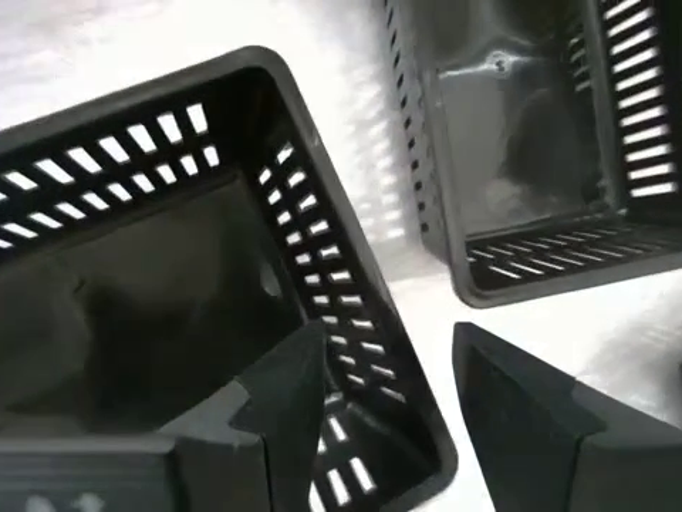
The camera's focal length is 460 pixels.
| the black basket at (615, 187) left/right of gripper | Right |
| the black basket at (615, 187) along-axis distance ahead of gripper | 10.7 cm |
